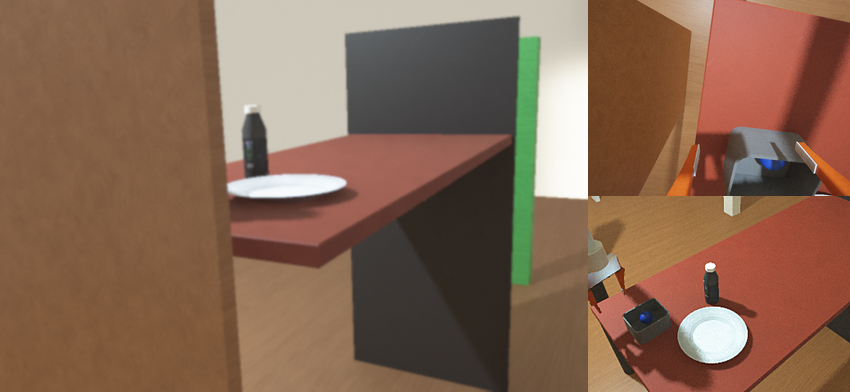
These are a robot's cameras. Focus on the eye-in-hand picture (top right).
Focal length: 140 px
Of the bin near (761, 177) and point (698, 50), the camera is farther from point (698, 50).
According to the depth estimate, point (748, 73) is 18.6 cm from the camera.
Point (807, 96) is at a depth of 19.9 cm.
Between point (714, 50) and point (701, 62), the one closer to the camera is point (714, 50).
